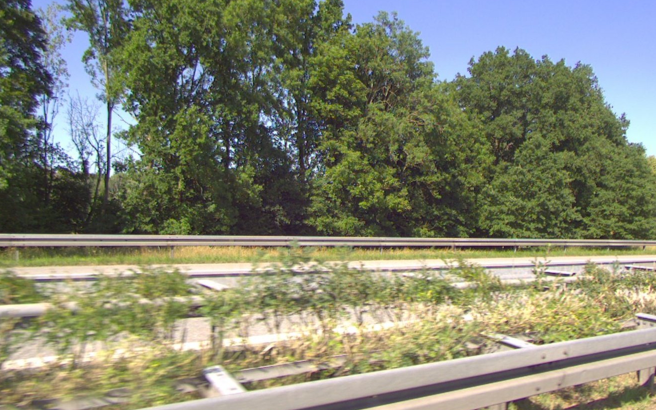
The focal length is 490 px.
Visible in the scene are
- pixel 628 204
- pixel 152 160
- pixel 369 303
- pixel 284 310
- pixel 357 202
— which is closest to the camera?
pixel 284 310

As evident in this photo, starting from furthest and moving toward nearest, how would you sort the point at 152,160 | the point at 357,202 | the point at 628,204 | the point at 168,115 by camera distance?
the point at 628,204
the point at 357,202
the point at 152,160
the point at 168,115

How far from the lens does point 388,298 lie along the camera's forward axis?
3.59m

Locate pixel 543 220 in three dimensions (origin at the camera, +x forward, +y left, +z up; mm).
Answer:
(48973, -21022, -1479)

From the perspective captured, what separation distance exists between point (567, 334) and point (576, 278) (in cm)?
183

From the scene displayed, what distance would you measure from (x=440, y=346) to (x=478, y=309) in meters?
1.38

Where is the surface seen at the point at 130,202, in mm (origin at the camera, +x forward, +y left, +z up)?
(36710, 14999, 219)

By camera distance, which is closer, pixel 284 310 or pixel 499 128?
pixel 284 310

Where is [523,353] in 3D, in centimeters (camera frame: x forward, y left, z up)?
(294, -116, -85)

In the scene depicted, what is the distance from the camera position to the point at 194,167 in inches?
1412

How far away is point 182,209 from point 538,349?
3877 cm

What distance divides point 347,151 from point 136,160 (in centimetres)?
1711

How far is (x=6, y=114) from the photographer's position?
23047 mm

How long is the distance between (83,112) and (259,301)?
50372 mm

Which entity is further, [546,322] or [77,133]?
[77,133]

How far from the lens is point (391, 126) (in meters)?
45.0

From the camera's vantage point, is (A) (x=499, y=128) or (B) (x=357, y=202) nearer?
(B) (x=357, y=202)

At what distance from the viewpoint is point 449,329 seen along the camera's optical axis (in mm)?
2919

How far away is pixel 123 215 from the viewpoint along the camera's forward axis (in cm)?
4161

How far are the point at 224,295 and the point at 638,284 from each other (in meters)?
4.79

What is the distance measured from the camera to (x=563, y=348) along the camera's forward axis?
10.3 ft

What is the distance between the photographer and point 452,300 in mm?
4018

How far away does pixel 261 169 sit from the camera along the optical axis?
40.3 meters
